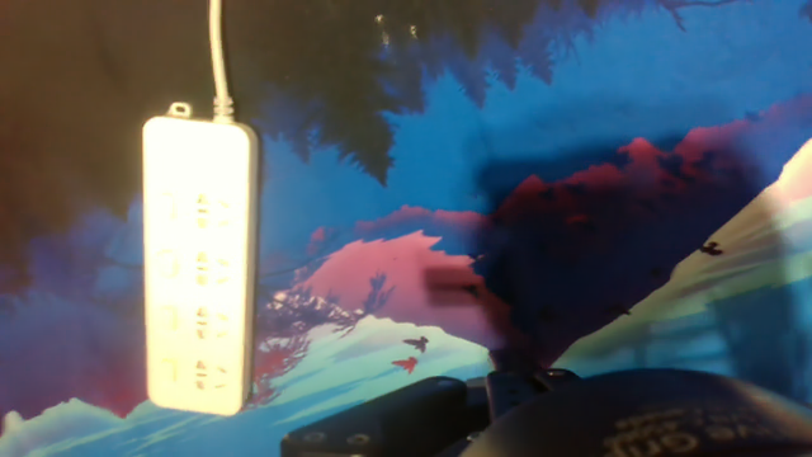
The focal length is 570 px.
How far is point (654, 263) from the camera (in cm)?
42.3
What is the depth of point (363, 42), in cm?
39.2
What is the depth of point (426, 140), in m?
0.41
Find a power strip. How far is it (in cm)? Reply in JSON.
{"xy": [201, 152], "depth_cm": 38.6}
